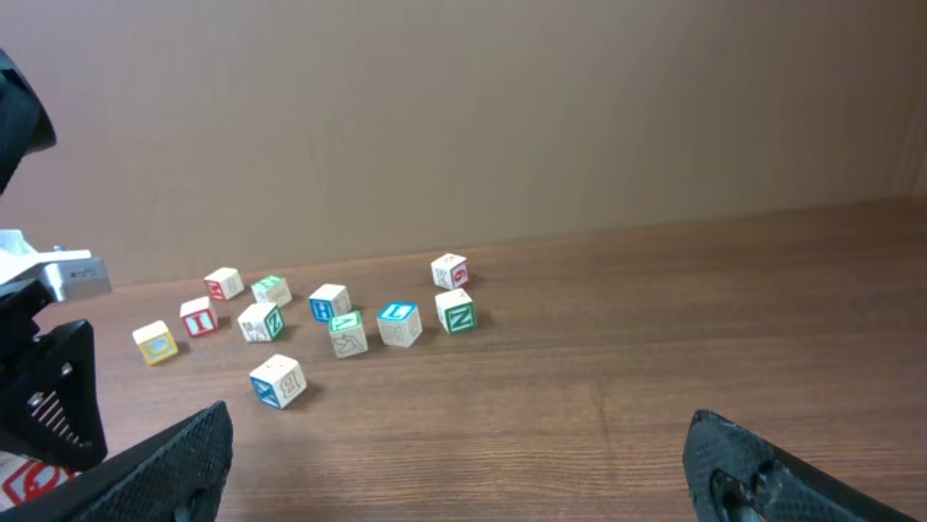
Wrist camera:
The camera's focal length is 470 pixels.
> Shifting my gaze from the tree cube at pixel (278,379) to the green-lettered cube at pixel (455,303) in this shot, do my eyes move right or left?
Right
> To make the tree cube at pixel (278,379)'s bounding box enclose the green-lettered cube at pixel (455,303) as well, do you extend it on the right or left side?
Right
